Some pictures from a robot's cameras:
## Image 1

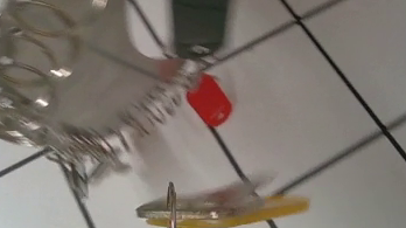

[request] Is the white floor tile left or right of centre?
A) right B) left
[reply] A
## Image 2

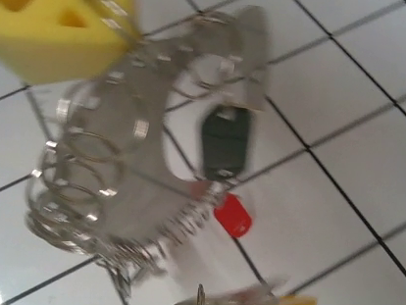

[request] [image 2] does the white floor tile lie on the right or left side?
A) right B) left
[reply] A
